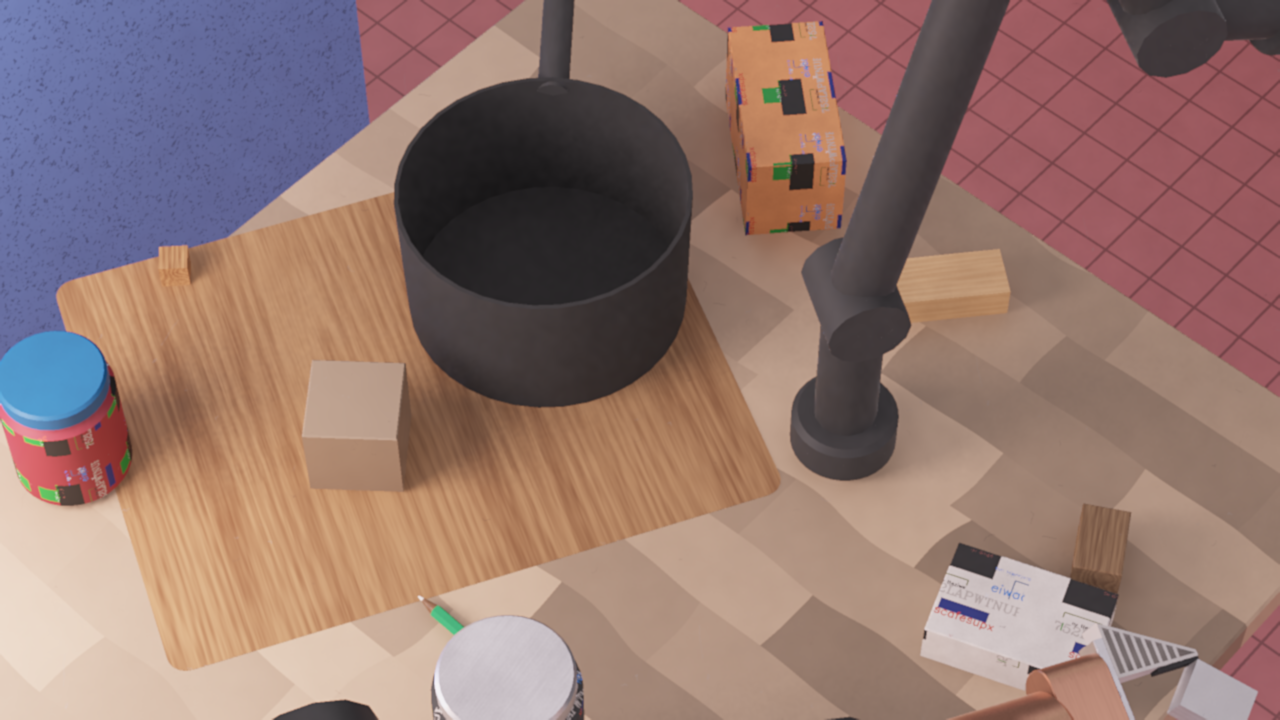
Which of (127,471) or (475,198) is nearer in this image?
(127,471)

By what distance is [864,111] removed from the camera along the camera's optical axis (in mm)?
3178

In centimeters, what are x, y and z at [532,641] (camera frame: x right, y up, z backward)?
(-6.3, -16.4, -173.7)

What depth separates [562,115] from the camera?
2.072 metres

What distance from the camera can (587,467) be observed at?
1.994 m

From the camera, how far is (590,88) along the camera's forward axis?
2043 mm

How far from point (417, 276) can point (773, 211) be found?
272mm

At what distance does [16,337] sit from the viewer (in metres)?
2.525

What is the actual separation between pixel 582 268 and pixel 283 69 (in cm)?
61.7

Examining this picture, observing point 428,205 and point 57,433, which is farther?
point 428,205

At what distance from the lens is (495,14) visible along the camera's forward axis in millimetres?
3261

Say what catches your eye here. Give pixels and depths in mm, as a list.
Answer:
- box (1010, 617): 1886 mm
- block (357, 425): 1939 mm

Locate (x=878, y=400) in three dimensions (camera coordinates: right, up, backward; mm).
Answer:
(159, -27, -1984)

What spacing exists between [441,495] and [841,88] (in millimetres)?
1321

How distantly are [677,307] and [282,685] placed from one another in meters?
0.375

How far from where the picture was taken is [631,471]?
1.992 metres

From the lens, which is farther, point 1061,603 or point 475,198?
point 475,198

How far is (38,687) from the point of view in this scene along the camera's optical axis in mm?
1896
